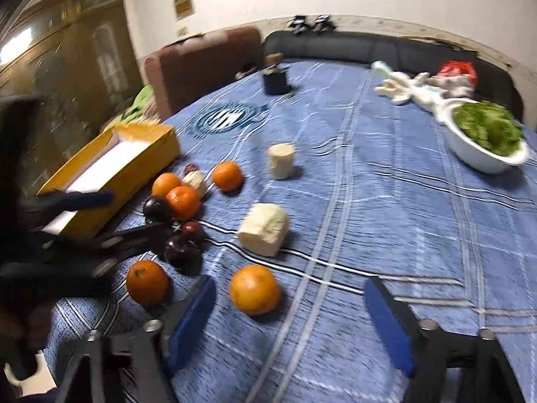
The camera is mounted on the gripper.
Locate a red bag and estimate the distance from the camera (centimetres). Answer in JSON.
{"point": [456, 70], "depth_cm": 66.7}
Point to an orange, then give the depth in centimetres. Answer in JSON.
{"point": [255, 289], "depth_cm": 13.4}
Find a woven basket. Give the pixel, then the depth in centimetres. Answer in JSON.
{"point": null, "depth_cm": null}
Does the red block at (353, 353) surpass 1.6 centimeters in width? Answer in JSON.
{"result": null}
